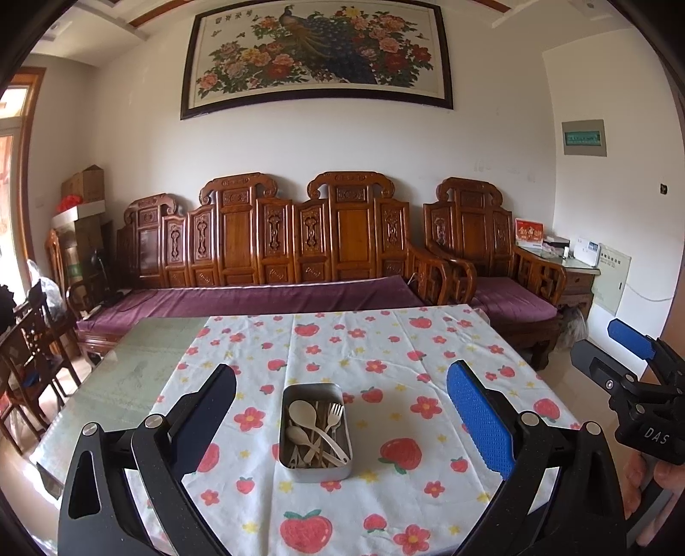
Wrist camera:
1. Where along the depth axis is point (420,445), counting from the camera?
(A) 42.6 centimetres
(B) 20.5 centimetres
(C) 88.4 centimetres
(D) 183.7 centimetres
(A) 42.6 centimetres
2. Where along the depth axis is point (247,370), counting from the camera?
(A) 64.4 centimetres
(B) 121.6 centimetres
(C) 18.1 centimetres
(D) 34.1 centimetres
(A) 64.4 centimetres
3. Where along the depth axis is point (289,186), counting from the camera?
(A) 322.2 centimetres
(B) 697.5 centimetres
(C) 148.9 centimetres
(C) 148.9 centimetres
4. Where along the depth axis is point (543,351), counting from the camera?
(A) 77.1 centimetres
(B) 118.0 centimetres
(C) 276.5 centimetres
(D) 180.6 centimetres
(B) 118.0 centimetres
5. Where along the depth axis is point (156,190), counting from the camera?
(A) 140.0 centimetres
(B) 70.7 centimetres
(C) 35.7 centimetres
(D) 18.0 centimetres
(A) 140.0 centimetres
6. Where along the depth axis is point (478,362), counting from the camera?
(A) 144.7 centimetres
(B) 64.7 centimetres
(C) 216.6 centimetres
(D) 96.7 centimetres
(B) 64.7 centimetres
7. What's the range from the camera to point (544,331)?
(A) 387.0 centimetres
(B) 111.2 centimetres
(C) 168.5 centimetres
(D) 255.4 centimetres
(B) 111.2 centimetres
